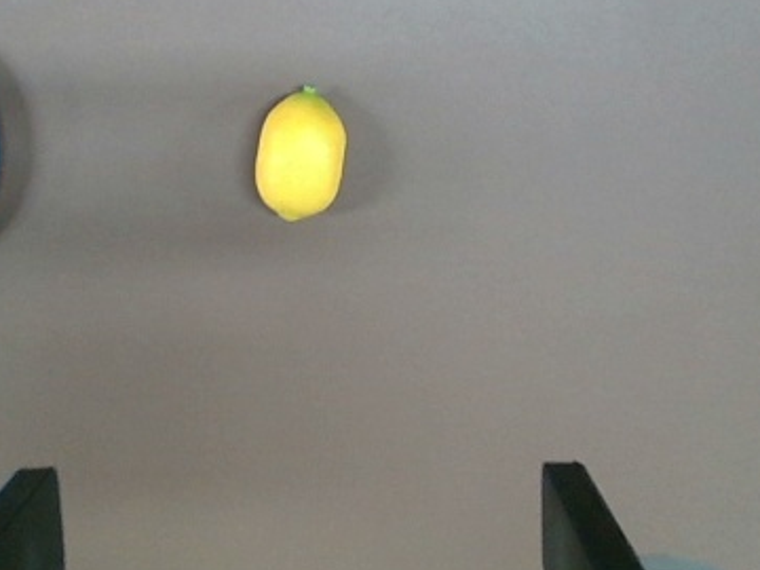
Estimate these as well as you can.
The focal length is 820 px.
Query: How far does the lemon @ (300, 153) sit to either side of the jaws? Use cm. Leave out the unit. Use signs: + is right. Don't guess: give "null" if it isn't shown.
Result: -2.3
